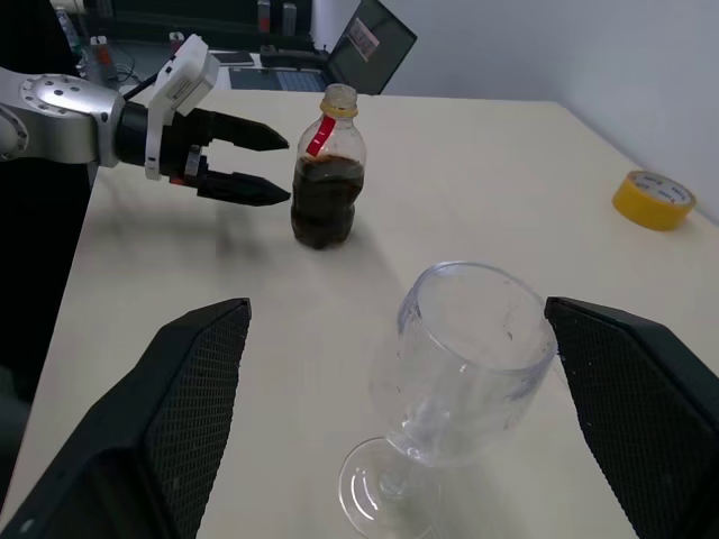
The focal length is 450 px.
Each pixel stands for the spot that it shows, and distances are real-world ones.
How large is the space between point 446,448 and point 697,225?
61.9 centimetres

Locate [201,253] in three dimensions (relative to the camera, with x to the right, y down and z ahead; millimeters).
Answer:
(-134, -14, 392)

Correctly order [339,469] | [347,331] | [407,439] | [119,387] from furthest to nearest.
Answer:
[347,331] > [339,469] > [407,439] > [119,387]

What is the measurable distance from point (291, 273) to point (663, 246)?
468 mm

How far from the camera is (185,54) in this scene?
12.33 inches

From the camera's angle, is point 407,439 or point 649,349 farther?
point 407,439

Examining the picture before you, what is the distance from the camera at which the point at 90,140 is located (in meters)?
0.338

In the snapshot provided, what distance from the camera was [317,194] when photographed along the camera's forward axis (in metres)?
0.386

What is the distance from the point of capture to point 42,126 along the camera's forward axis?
1.044 feet

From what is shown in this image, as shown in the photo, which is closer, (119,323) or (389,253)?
(119,323)

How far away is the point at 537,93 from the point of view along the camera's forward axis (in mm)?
885

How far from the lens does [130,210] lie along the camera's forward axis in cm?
41.7

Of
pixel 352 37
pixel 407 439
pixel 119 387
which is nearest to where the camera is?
pixel 119 387

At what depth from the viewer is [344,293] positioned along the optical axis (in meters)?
0.389

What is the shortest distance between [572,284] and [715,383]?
0.431m

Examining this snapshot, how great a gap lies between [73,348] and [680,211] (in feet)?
2.214

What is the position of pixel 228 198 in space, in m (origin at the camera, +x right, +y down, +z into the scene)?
(-0.107, -0.061, 0.382)

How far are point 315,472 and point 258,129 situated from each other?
0.284m

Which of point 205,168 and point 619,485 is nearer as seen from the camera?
point 619,485

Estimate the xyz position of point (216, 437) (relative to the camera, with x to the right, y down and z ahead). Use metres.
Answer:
(-0.025, 0.031, 0.080)

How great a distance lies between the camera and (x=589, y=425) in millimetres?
85

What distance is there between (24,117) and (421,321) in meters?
0.324

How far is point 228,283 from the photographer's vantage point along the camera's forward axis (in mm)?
372
